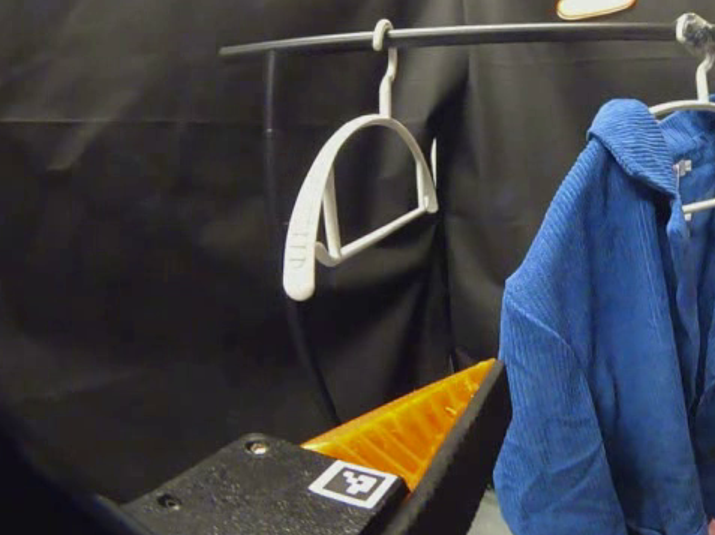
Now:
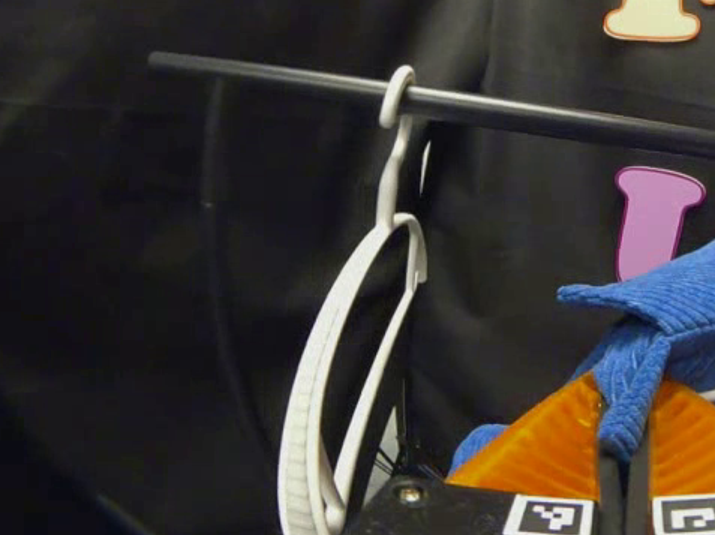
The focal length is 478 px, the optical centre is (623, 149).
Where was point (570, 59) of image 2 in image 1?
[536, 44]
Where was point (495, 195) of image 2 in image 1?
[499, 170]
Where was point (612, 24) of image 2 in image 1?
[563, 9]
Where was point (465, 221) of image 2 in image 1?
[475, 200]
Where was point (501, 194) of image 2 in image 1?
[504, 167]
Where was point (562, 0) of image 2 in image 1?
out of view
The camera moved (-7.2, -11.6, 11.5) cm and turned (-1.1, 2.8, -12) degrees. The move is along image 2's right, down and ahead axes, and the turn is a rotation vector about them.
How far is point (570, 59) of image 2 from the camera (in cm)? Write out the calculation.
Match in image 1: (536, 44)
Lens distortion: too large to triangulate
Depth by eye ~ 79.0 cm
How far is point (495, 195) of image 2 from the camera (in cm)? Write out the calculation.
Match in image 1: (499, 170)
Lens distortion: too large to triangulate
Depth by eye ~ 78.2 cm
